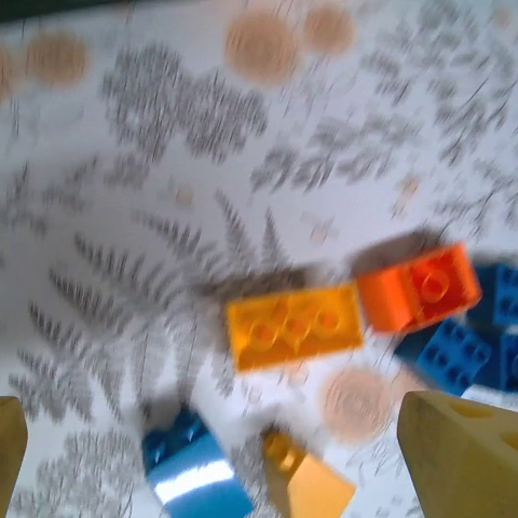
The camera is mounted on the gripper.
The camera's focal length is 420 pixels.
On which side of the gripper does the yellow brick at pixel 296,327 appear in the picture, right or left?
Answer: right
Is the blue brick at pixel 183,475 situated farther than 6cm from the tips of the gripper's fingers, straight-line? (yes/no)
Answer: yes
For moving the blue brick at pixel 183,475 to the yellow brick at pixel 296,327, state the direction in the image: up or down.
Answer: up
